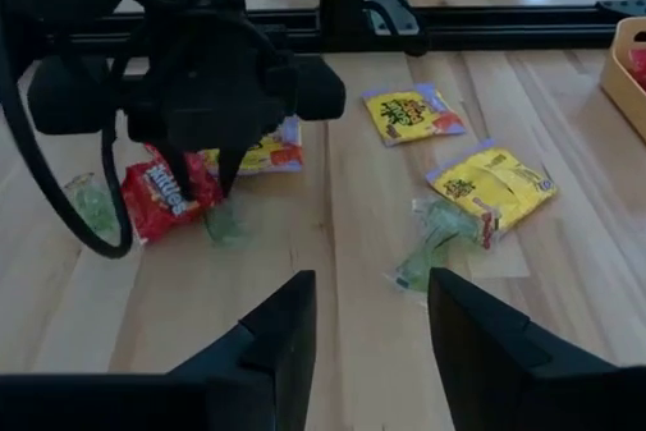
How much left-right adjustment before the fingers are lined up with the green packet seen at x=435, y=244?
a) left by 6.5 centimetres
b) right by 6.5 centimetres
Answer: b) right by 6.5 centimetres
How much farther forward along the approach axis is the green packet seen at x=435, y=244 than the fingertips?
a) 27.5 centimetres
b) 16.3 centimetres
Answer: b) 16.3 centimetres
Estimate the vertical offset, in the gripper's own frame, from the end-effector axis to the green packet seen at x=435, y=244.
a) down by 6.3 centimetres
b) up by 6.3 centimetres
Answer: a) down by 6.3 centimetres
